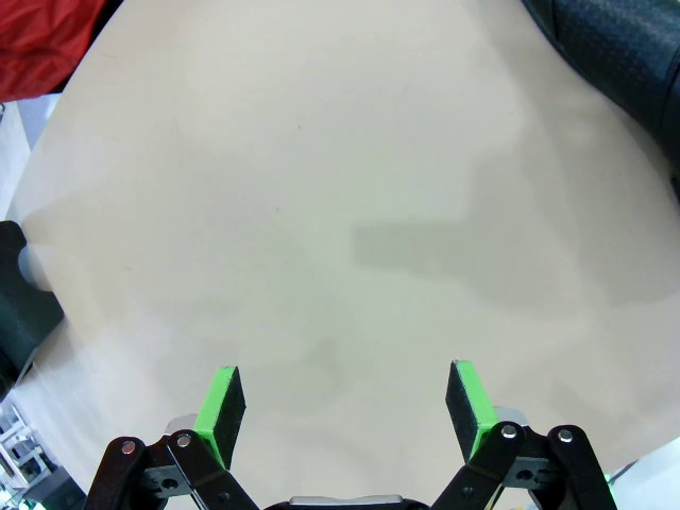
The z-distance from the camera to the spot at column 358, row 447 is 312 mm.
Of the spot at column 370, row 475 and the spot at column 47, row 342, the one nearer the lens is the spot at column 370, row 475.
distance from the spot at column 370, row 475 to the spot at column 46, row 324 is roughly 419 mm
Seen from the camera, the spot at column 201, row 349 lies at a depth of 336 mm.
Seen from the camera, the spot at column 46, row 324 lies at a depth of 380 mm.
From the spot at column 47, row 342 to the spot at column 362, row 227 it is 521 mm.
The spot at column 402, row 329 appears at a camera distance of 267 mm.
